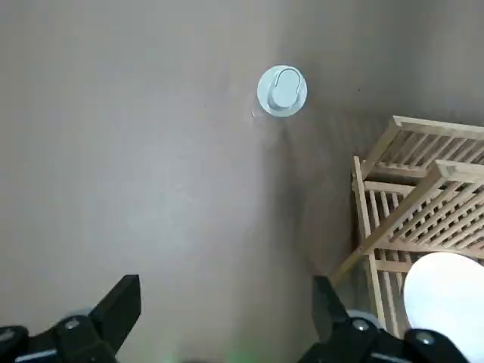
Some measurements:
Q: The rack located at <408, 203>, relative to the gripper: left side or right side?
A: Right.
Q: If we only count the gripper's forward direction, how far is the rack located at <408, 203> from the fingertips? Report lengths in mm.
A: Around 228 millimetres.
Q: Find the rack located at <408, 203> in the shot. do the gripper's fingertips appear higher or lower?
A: Lower.
